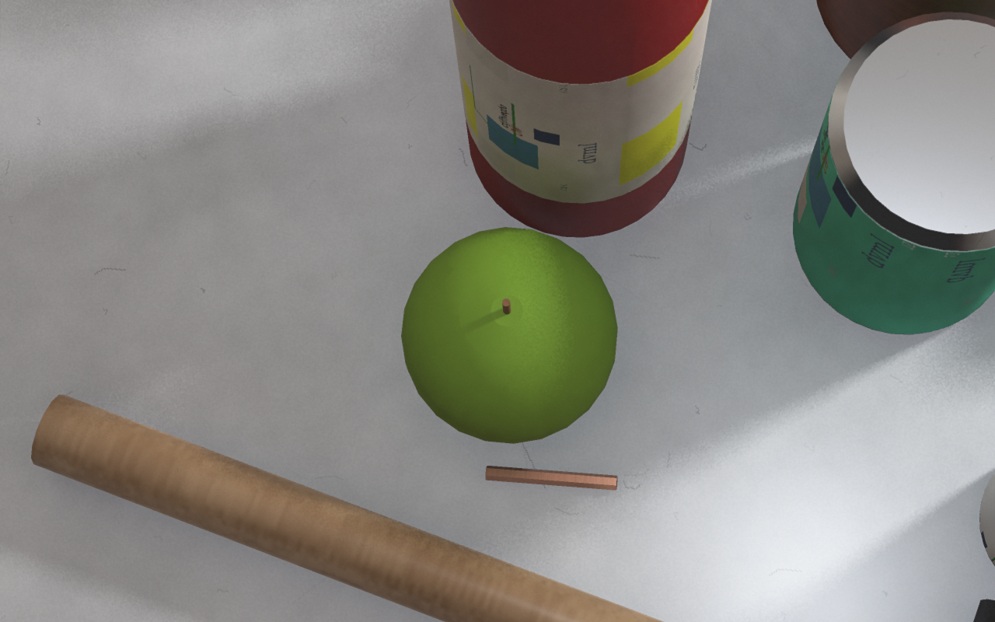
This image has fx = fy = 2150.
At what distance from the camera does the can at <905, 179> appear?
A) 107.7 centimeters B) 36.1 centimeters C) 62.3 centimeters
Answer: C
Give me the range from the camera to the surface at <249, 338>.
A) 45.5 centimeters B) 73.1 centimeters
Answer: B
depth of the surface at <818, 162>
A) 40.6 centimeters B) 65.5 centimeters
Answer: B
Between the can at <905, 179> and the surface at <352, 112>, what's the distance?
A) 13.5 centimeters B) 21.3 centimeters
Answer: B
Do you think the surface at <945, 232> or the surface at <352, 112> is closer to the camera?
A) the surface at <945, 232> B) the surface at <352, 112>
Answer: A
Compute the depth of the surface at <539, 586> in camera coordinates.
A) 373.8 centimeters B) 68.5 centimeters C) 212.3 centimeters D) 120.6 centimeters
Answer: B
